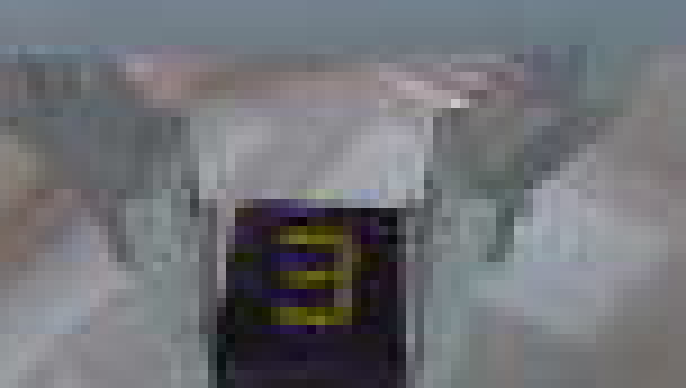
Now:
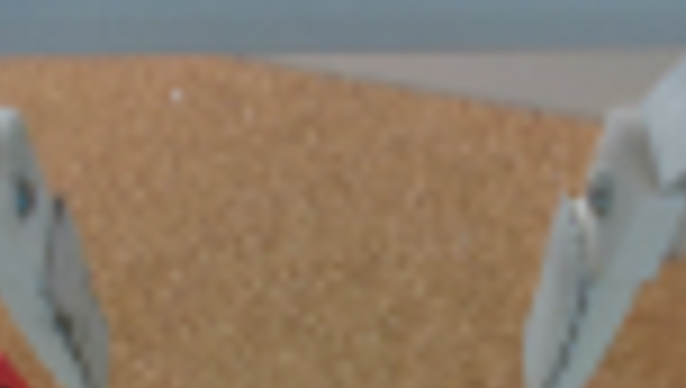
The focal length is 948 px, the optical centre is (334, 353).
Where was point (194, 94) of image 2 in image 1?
out of view
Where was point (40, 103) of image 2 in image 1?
out of view
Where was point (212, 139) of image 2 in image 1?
out of view
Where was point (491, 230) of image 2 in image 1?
out of view
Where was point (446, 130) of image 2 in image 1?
out of view
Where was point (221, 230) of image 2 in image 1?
out of view
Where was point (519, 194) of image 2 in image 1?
out of view
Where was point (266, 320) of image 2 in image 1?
out of view
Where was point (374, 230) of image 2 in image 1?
out of view
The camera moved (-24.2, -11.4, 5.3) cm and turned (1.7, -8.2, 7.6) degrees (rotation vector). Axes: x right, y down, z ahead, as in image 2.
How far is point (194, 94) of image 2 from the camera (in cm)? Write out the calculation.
Match in image 1: out of view, so can't triangulate
Depth ≈ 50.9 cm
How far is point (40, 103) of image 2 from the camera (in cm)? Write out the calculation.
Match in image 1: out of view, so can't triangulate
Depth ≈ 53.8 cm
